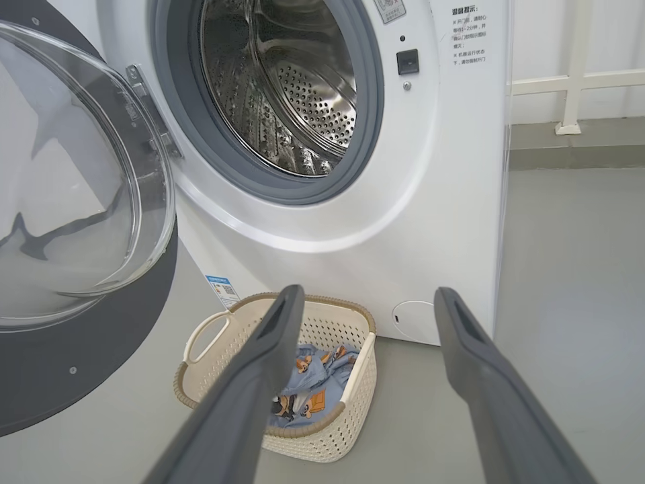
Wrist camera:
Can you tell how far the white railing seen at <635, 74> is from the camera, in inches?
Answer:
The camera sees the white railing seen at <635, 74> at a depth of 30.1in.
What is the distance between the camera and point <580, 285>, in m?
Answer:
In camera coordinates, point <580, 285> has a depth of 0.562m.
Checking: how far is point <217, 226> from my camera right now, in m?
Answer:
Point <217, 226> has a depth from the camera of 0.595m.
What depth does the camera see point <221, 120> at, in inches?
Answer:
Along the camera's viewing axis, point <221, 120> is 20.2in out.
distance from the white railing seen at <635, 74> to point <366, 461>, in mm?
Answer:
From the white railing seen at <635, 74> to point <366, 461> it is 1122mm.
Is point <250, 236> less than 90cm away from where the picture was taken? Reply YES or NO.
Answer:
YES.
